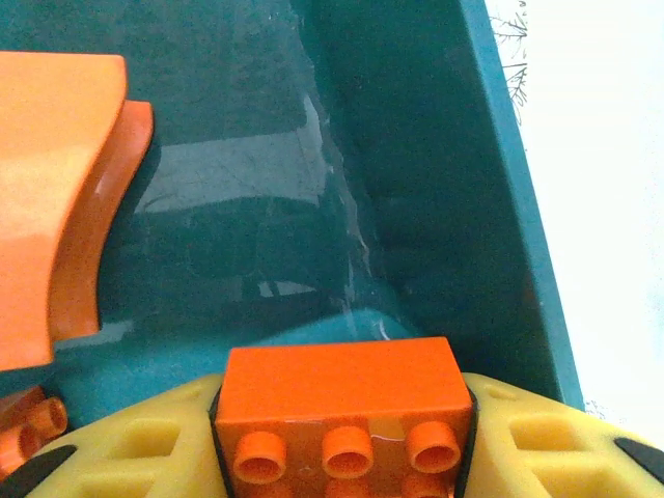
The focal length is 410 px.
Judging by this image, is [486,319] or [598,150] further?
[598,150]

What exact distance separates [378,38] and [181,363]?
0.340 feet

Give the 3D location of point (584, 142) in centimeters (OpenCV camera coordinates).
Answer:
(10.0, -4.3, 16.1)

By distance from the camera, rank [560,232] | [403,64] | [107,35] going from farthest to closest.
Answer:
[560,232]
[107,35]
[403,64]

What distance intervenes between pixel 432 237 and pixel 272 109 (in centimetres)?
6.4

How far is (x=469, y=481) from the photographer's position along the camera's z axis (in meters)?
0.08

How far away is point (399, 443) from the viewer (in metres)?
0.08

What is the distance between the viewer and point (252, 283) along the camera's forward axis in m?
0.12

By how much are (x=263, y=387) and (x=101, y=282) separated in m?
0.06

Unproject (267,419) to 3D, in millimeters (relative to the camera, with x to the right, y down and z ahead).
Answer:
(-12, 31, 73)

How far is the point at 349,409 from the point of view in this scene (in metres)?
0.07

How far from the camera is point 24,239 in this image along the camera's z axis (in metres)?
0.08

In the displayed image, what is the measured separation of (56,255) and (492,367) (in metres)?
0.10

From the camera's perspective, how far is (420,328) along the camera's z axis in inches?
4.79

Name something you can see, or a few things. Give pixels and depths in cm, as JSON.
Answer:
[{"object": "orange brick", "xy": [342, 389], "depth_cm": 7.8}, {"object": "teal tub", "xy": [446, 187], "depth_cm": 9.2}]

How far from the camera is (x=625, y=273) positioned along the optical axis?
168mm

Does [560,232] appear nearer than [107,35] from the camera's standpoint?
No

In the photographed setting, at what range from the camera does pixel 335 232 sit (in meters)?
0.13
